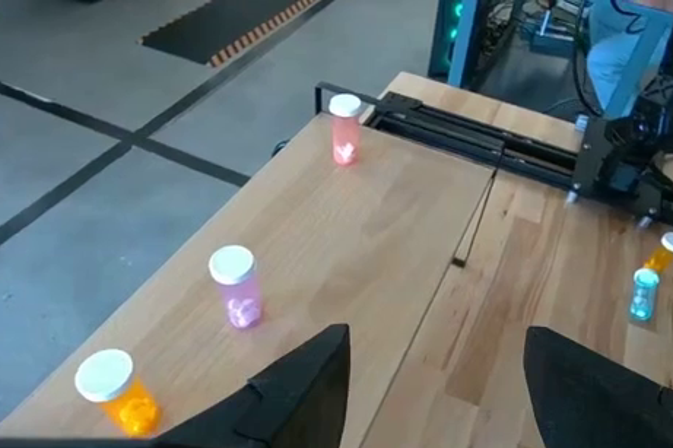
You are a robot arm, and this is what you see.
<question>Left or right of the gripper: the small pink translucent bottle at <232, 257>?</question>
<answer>The small pink translucent bottle at <232, 257> lies to the gripper's left.</answer>
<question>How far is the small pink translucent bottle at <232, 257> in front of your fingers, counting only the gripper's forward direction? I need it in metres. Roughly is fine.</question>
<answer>Along where the gripper points, the separation between its tips and the small pink translucent bottle at <232, 257> is 0.18m.</answer>
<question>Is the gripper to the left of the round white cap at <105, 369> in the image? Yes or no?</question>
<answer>no</answer>
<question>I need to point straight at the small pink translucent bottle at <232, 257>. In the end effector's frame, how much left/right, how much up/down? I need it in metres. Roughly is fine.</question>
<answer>In the tool frame, pointing the fingers straight at the small pink translucent bottle at <232, 257> calls for a shift of 0.12m to the left and 0.04m down.</answer>
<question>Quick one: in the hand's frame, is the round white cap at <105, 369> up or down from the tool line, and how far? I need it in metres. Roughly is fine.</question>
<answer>For the arm to point straight at the round white cap at <105, 369>, its up/down shift in gripper coordinates is 0.08m down.</answer>
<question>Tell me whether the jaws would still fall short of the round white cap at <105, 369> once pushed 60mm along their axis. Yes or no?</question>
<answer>yes</answer>
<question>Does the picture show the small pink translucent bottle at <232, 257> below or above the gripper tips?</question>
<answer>The small pink translucent bottle at <232, 257> appears above the gripper tips in the picture.</answer>
